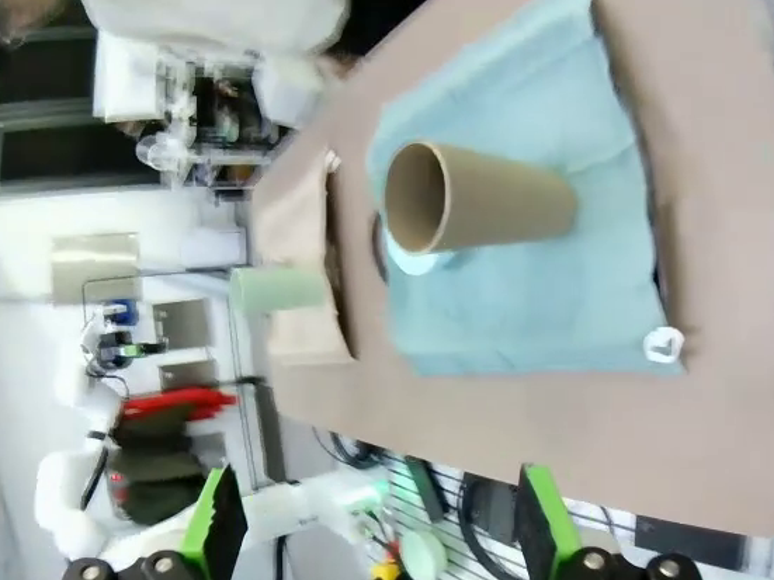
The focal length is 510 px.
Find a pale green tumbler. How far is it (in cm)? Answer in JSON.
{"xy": [270, 287], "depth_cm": 86.2}
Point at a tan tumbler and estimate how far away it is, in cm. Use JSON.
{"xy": [454, 198], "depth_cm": 33.4}
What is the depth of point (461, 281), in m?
0.571
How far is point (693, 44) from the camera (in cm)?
29.1
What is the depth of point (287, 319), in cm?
105.9
